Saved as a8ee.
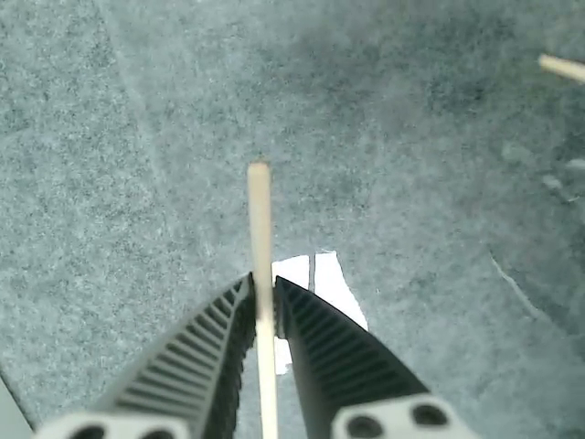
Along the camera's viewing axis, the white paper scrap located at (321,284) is 22 centimetres out.
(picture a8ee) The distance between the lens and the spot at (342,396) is 8 centimetres.
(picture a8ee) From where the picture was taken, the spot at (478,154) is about 20 centimetres away.
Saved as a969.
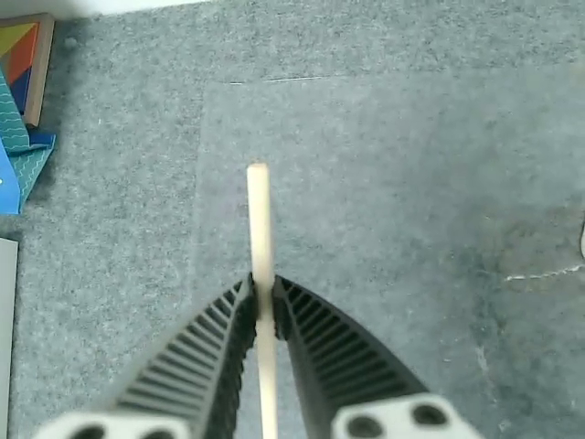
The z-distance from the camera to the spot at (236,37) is 38 centimetres.
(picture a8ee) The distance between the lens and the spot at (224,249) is 23 centimetres.
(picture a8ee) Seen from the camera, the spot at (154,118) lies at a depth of 21 centimetres.
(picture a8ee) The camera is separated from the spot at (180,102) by 21 centimetres.
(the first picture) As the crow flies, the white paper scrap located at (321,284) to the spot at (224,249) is 6 centimetres.
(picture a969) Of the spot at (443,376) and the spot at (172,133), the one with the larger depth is the spot at (172,133).
